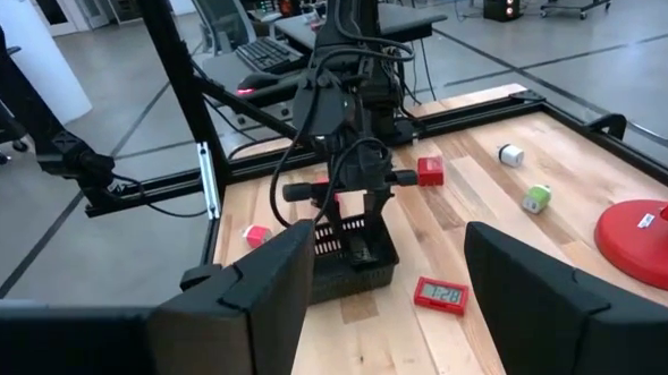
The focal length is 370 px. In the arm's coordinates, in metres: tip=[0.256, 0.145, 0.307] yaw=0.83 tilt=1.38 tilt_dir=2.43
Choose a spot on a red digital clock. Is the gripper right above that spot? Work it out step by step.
Red digital clock: pixel (440, 295)
Where the gripper would land: below the image
Offset right in the image ≈ 0.043 m
Offset up in the image ≈ 0.229 m
Image right, in the arm's axes = (cos(yaw), sin(yaw)) = (cos(0.83), sin(0.83)) = (0.675, 0.738)
Image up, in the arm's axes = (-sin(yaw), cos(yaw)) = (-0.738, 0.675)
Move = offset right × image right + offset up × image up = 0.043 × (0.675, 0.738) + 0.229 × (-0.738, 0.675) = (-0.140, 0.186) m
Goal = tip + move = (0.256, 0.145) + (-0.140, 0.186) = (0.116, 0.331) m
Length of the move = √((-0.140)² + 0.186²) = 0.233 m
Lined up (within 0.02 m)? 0.233 ≥ 0.02, so no
